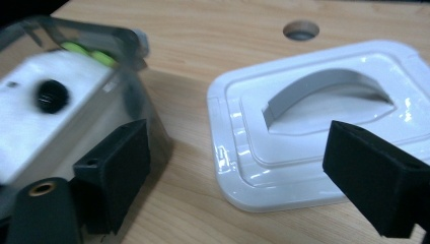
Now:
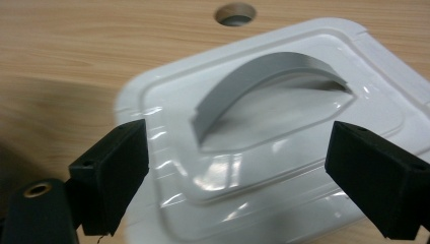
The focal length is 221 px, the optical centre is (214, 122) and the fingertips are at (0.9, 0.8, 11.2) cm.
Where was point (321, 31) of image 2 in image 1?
[376, 51]
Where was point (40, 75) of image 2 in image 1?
[148, 67]
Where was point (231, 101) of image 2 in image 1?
[295, 101]
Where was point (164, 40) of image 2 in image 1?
[242, 47]
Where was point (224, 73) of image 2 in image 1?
[290, 79]
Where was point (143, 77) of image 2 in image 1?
[227, 76]
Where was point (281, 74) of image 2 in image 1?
[336, 85]
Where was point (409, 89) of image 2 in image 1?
out of view
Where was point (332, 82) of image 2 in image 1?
[377, 95]
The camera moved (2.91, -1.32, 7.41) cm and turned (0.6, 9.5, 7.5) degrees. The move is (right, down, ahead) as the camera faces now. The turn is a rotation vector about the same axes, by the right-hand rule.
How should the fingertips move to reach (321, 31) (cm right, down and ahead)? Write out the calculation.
Same point in image 1: (376, 51)
Lens distortion: small
Corrected for the turn = (376, 51) rotated by (-0.6, -9.5, -7.5) degrees = (316, 44)
Shift in y = 44 - 31 = 13 px
Pixels from centre = 44 - 122 = -78 px
Depth = (focal length * move down - pixels from centre * move ahead) / shift = (221 * (-1.32) - (-78) * 7.41) / 13 = (-291.72 - (-577.98)) / 13 = 286.26 / 13 = 22.0 cm
Right of the camera ~ 10.9 cm
Down from the camera ~ -9.2 cm
Offset = (right, down, depth) - fingertips = (10.9, -9.2, 22.0) - (0.9, 0.8, 11.2) = (10.0, -10.0, 10.8) cm
Would closing now pinch that exact spot? no
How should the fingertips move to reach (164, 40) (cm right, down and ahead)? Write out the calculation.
Same point in image 1: (242, 47)
Lens distortion: small
Corrected for the turn = (242, 47) rotated by (-0.6, -9.5, -7.5) degrees = (195, 49)
Shift in x = 195 - 164 = 31 px
Pixels from centre = 195 - 214 = -19 px
Depth = (focal length * move right - pixels from centre * move ahead) / shift = (221 * 2.91 - (-19) * 7.41) / 31 = (643.11 - (-140.79)) / 31 = 783.9 / 31 = 25.3 cm
Right of the camera = (x - centre x) * depth / focal length = (164 - 214) * 25.3 / 221 = -5.7 cm
Down from the camera = (y - centre y) * depth / focal length = (40 - 122) * 25.3 / 221 = -9.4 cm
Offset = (right, down, depth) - fingertips = (-5.7, -9.4, 25.3) - (0.9, 0.8, 11.2) = (-6.6, -10.2, 14.1) cm
Would closing now pinch that exact spot? no
